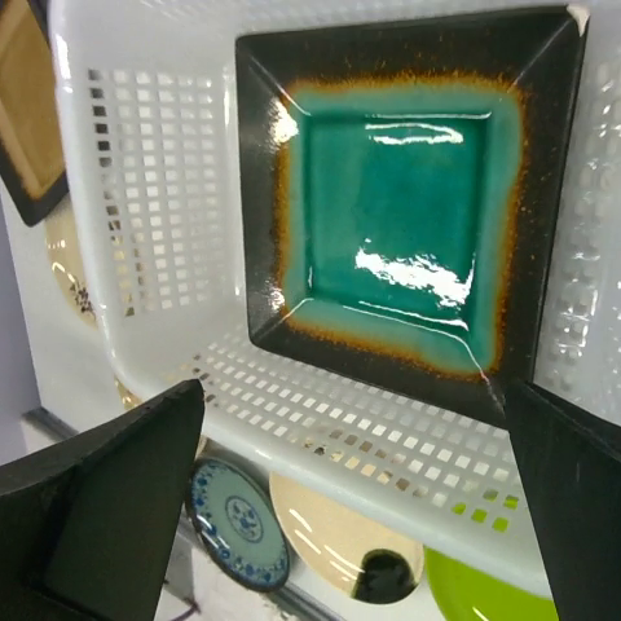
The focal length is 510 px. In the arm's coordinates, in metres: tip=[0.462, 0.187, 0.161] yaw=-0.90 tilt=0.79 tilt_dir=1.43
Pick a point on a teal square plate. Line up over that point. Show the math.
Teal square plate: at (405, 142)
Where the gripper would land: (507, 293)
Error right in the picture ≈ -0.063 m
Error up in the picture ≈ 0.073 m
Picture right, in the arm's axes = (cos(yaw), sin(yaw)) = (cos(-0.90), sin(-0.90)) = (0.622, -0.783)
Picture up, in the arm's axes = (-sin(yaw), cos(yaw)) = (0.783, 0.622)
Move = error right × picture right + error up × picture up = -0.063 × (0.622, -0.783) + 0.073 × (0.783, 0.622) = (0.018, 0.095) m
Goal = tip + move = (0.462, 0.187) + (0.018, 0.095) = (0.480, 0.282) m
Length of the move = √(0.018² + 0.095²) = 0.097 m
Lined up before the move (within 0.02 m)? 0.097 ≥ 0.02, so no
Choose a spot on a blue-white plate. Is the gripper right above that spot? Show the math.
Blue-white plate: at (229, 510)
Where the gripper would land: (507, 293)
Error right in the picture ≈ -0.278 m
Error up in the picture ≈ -0.278 m
Picture right, in the arm's axes = (cos(yaw), sin(yaw)) = (cos(-0.90), sin(-0.90)) = (0.622, -0.783)
Picture up, in the arm's axes = (-sin(yaw), cos(yaw)) = (0.783, 0.622)
Move = error right × picture right + error up × picture up = -0.278 × (0.622, -0.783) + (-0.278) × (0.783, 0.622) = (-0.391, 0.045) m
Goal = tip + move = (0.462, 0.187) + (-0.391, 0.045) = (0.071, 0.232) m
Length of the move = √((-0.391)² + 0.045²) = 0.394 m
Lined up (within 0.02 m)? 0.394 ≥ 0.02, so no
